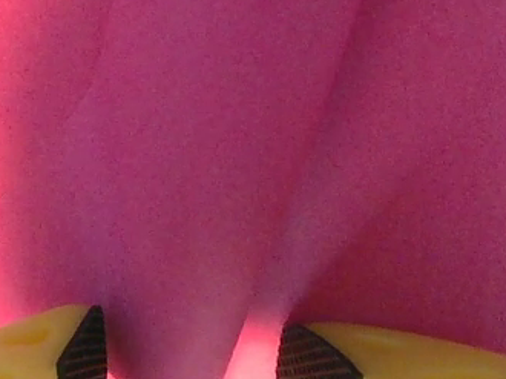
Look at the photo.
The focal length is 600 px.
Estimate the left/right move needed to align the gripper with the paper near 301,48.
Right 11 millimeters.

